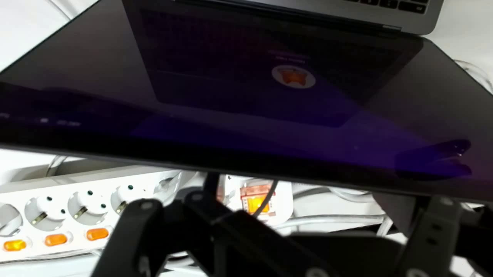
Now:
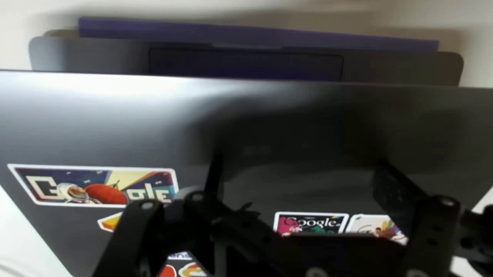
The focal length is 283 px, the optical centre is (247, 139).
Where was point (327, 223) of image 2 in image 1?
out of view
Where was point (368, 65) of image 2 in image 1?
out of view
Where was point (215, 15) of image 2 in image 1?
out of view
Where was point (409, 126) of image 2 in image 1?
out of view
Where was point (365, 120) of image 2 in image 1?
out of view
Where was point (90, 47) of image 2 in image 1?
out of view
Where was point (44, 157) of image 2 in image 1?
out of view
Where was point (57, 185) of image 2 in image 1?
out of view
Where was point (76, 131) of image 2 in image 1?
out of view
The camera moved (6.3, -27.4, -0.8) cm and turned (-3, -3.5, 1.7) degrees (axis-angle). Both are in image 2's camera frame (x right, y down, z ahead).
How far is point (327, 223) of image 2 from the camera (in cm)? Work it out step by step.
Match in image 1: out of view, so can't triangulate
Depth by eye ≈ 18.4 cm
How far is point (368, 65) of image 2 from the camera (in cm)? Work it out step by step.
Match in image 1: out of view, so can't triangulate
Depth by eye ≈ 19.8 cm
